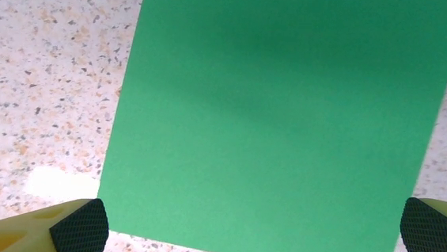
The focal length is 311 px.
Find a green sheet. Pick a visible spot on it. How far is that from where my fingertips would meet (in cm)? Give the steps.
Where the fingertips would meet: at (254, 214), depth ≈ 9.3 cm
Green sheet: at (288, 128), depth ≈ 18.7 cm
Ahead = object depth - fingertip depth = 18.7 - 9.3 = 9.4 cm
Right of the fingertips ≈ 2.2 cm
Down from the fingertips ≈ -1.7 cm
Straight-line distance = sqrt(ahead^2 + right^2 + down^2) = sqrt(9.4^2 + 2.2^2 + (-1.7)^2) = 9.8 cm
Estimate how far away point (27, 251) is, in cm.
6.3
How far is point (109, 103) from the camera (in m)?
0.18
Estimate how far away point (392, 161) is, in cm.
19.4
